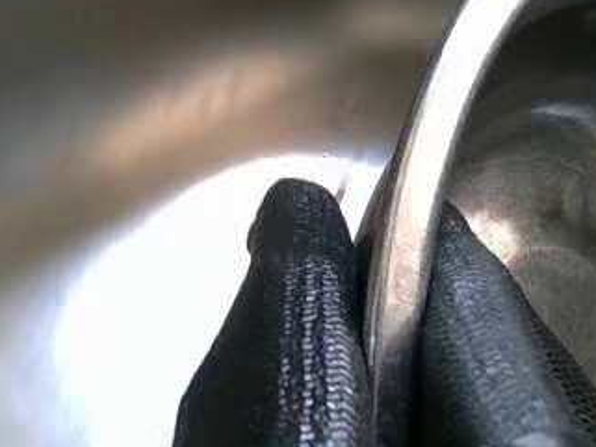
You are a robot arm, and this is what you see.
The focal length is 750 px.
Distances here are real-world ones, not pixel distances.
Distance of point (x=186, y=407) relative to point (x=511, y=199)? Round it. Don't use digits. Four inches
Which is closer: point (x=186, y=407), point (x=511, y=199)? Point (x=186, y=407)
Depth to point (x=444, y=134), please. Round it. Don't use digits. Three inches
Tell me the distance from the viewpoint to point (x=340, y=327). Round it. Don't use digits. Three inches
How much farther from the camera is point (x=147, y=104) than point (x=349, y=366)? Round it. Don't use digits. Ten inches
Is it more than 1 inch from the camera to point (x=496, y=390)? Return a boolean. True
